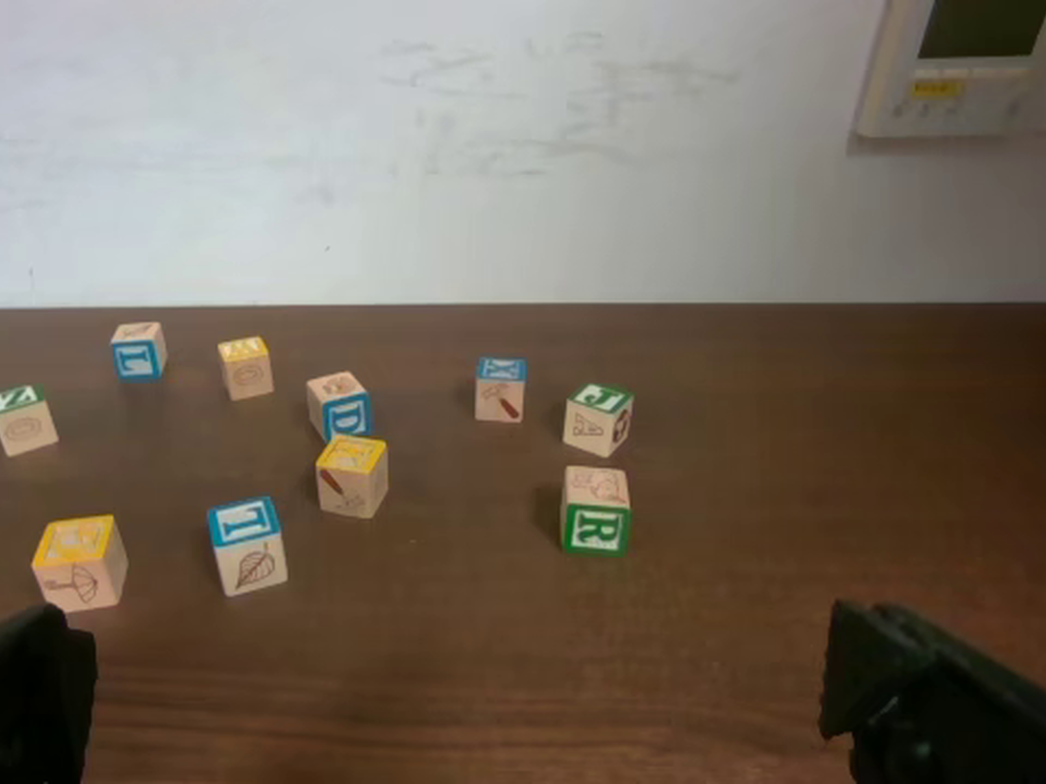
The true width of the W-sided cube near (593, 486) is 31 mm.
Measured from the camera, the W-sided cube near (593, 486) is 343 mm away.
